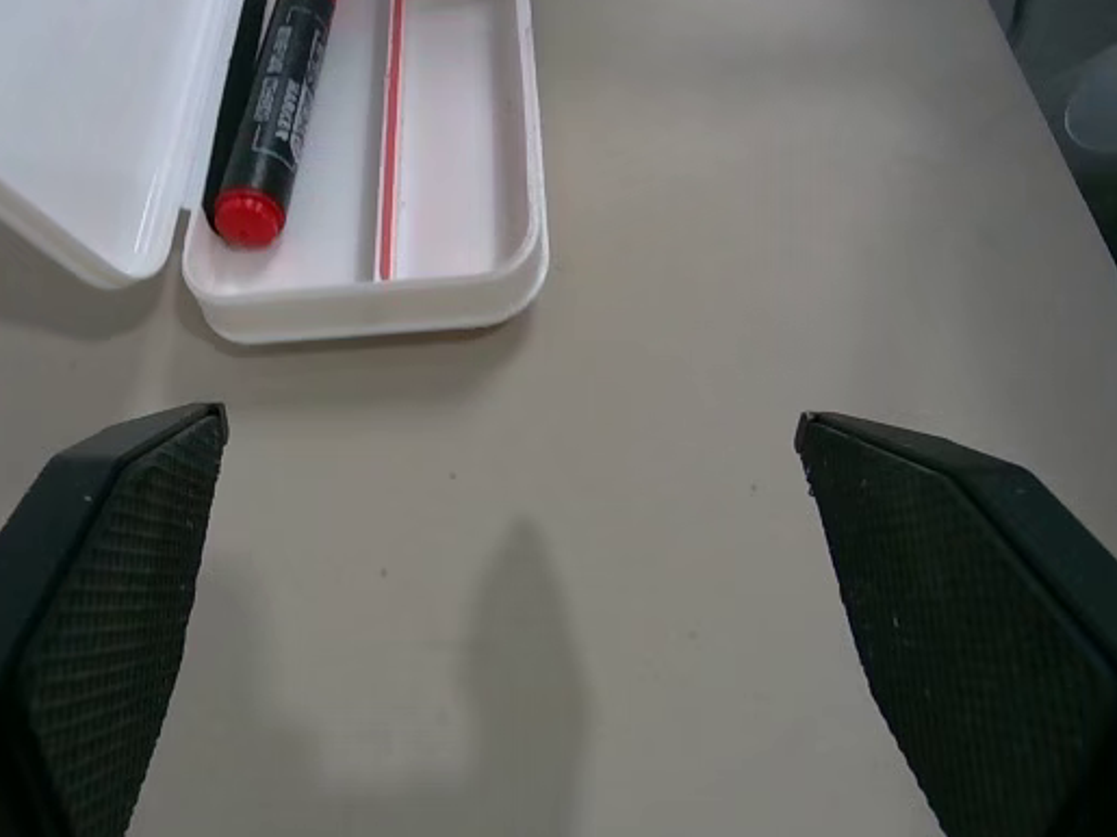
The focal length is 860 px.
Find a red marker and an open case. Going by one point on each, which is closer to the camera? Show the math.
Red marker: pixel (274, 96), depth ≈ 22.6 cm
Open case: pixel (27, 50), depth ≈ 18.6 cm
Compare the depths: 18.6 < 22.6
Answer: open case
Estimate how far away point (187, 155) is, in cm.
22.0
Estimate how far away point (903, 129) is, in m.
0.225
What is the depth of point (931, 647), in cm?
7.7
